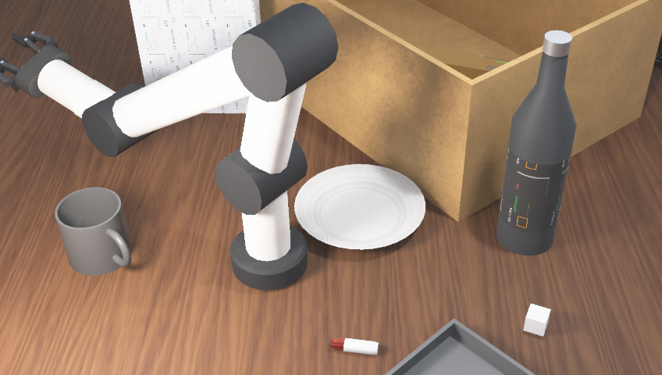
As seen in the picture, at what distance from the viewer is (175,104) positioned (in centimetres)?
101.4

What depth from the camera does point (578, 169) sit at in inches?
49.15

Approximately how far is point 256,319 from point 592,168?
0.554 meters

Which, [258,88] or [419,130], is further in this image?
[419,130]

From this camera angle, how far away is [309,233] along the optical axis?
1118 millimetres

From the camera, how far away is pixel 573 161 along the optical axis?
1263mm

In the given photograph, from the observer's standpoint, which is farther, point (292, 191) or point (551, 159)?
point (292, 191)

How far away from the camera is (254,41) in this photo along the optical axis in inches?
32.60

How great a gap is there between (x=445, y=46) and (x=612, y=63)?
1.244 ft

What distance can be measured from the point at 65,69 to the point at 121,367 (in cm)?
46.0

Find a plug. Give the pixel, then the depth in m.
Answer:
(355, 345), 0.984 m

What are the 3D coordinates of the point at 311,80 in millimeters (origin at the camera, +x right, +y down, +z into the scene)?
(-30, -167, 1329)

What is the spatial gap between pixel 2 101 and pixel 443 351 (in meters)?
0.872

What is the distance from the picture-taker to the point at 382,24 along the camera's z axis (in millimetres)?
1592

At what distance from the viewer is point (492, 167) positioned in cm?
114.9

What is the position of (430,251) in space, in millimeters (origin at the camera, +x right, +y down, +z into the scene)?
(131, 84, 1120)

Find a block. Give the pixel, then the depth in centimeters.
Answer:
[536,319], 99.3 centimeters

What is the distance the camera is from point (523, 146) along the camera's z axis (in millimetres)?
1012

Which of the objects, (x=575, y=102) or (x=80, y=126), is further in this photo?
(x=80, y=126)
